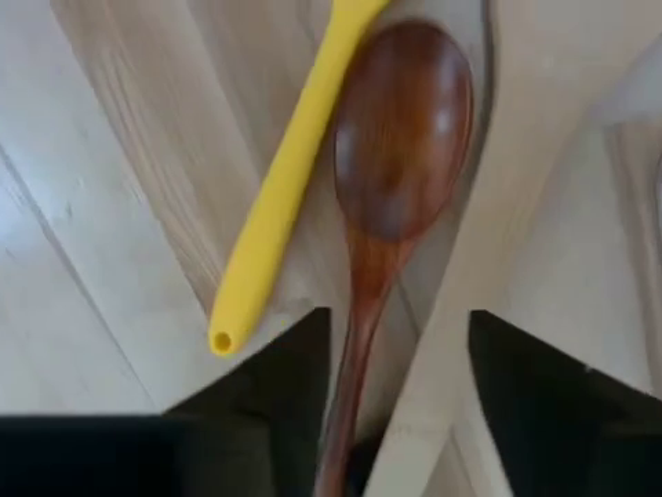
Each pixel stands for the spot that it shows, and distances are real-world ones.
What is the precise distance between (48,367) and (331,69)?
0.179 m

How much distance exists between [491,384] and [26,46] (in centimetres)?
17.8

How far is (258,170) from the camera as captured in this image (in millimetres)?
158

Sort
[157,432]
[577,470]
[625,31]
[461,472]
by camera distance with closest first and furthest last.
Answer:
[157,432]
[577,470]
[625,31]
[461,472]

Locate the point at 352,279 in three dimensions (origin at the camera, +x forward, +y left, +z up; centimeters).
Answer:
(15.4, -0.8, -1.1)

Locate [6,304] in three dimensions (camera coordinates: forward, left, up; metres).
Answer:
(0.197, 0.137, -0.024)

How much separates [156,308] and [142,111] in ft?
0.251

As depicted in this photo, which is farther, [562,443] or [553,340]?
[553,340]

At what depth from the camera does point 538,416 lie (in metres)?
0.070

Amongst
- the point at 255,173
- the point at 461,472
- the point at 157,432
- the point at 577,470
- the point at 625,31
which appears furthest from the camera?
the point at 461,472

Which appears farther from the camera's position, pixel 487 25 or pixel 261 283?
pixel 261 283

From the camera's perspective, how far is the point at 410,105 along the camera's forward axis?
0.417ft

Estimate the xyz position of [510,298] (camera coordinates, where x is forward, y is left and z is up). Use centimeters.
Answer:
(15.9, -6.5, -1.8)

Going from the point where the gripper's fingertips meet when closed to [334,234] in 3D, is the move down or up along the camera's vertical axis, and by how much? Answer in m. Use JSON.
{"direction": "up", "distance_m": 0.024}

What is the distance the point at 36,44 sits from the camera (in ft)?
0.513

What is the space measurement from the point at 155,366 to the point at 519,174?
0.536 feet

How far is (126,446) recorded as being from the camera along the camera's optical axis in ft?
0.117

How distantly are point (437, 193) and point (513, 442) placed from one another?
0.077 meters

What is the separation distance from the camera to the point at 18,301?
0.641 feet

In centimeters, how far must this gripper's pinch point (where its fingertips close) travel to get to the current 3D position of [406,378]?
7.7

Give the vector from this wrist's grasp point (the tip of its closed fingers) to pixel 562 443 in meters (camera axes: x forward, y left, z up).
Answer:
(-0.045, -0.016, -0.009)

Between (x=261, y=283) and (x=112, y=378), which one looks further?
(x=112, y=378)

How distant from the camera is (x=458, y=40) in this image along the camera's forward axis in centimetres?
13.3

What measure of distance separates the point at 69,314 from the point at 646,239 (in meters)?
0.222

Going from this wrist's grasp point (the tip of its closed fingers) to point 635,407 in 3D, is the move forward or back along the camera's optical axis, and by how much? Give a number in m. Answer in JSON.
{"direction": "back", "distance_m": 0.050}

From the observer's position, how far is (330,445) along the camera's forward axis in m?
0.172

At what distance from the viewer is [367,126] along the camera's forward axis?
13.3cm
